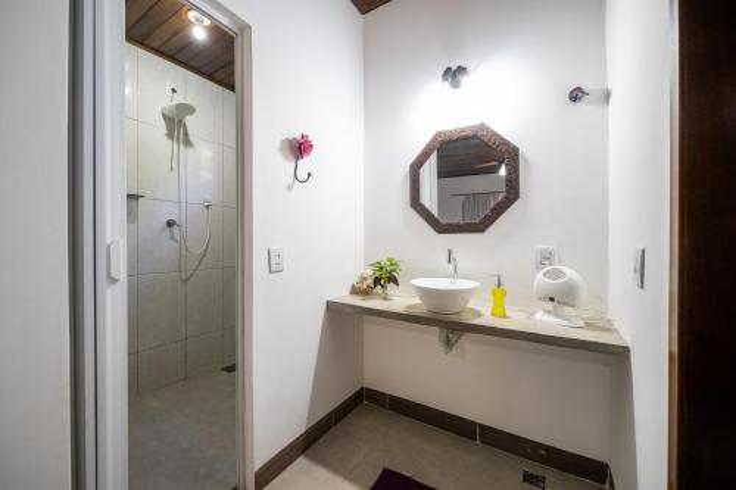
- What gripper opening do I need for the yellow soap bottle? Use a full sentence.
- Width-wise, the yellow soap bottle comes in at 0.2 feet.
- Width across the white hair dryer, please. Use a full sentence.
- The breadth of the white hair dryer is about 0.6 feet.
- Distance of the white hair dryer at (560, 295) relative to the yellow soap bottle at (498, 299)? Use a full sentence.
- The white hair dryer at (560, 295) lies at a distance from the yellow soap bottle at (498, 299) of about 0.7 feet.
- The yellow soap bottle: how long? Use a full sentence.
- In real life, the yellow soap bottle is about 0.6 feet long.
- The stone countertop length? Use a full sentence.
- At its longest, the stone countertop measures roughly 3.7 feet.
